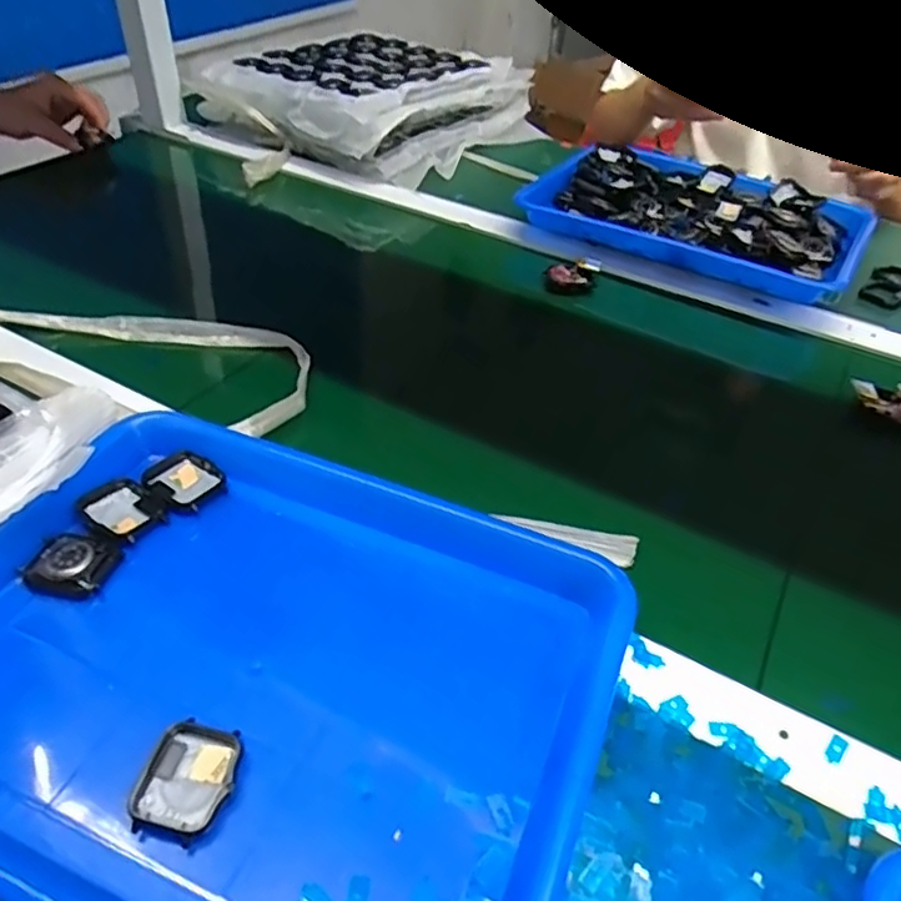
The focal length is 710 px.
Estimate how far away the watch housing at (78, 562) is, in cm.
39.8
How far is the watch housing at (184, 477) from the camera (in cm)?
45.0
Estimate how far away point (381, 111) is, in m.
0.897
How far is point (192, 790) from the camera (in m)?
0.304
